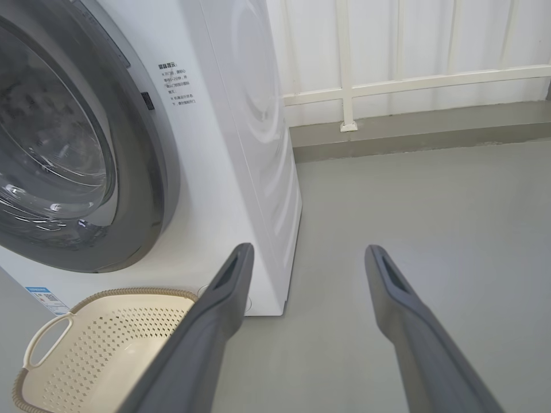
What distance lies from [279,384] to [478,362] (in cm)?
32.5

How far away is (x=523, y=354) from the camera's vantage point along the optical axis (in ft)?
1.31

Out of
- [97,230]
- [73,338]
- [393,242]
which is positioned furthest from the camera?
[393,242]

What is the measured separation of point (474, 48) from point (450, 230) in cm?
74.4

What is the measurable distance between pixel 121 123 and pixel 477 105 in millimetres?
1322

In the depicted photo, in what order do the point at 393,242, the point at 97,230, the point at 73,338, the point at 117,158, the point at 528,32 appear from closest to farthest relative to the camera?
the point at 117,158, the point at 97,230, the point at 73,338, the point at 393,242, the point at 528,32

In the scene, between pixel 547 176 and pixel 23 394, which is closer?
pixel 23 394

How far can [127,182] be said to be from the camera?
0.36 meters

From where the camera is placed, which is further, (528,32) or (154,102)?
(528,32)

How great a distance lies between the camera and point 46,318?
74.9 centimetres

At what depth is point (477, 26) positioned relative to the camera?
891 mm

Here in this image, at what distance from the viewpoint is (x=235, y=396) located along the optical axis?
1.539 feet

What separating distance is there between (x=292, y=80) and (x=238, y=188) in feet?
2.76

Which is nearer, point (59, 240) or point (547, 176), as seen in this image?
point (59, 240)

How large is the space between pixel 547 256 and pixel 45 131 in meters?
0.95

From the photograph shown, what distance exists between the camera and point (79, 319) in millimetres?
557

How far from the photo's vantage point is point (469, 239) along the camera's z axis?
0.63 metres

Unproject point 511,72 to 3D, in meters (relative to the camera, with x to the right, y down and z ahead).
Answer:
(0.864, -0.494, 0.922)

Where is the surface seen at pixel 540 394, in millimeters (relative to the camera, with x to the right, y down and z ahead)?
(380, 272, 352)

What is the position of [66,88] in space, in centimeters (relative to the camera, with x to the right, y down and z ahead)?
(-23.6, -13.4, 32.9)

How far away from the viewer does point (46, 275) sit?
0.61 meters

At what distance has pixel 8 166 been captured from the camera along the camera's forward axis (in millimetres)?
488

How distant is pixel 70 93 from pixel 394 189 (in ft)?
2.75
